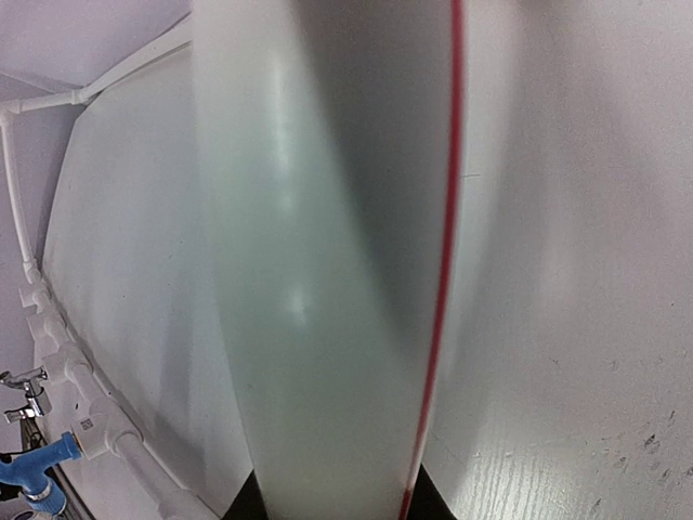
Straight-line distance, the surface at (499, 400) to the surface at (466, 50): 17.3 centimetres.
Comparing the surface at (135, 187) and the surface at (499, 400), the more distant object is the surface at (135, 187).
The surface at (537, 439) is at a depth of 12.5 centimetres.
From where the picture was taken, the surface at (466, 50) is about 17.0 centimetres away.
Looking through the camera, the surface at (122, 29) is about 47.4 centimetres away.
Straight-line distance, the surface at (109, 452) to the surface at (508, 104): 48.5 centimetres.
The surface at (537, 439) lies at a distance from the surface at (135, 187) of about 41.5 centimetres.
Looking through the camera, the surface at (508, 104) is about 15.3 centimetres away.
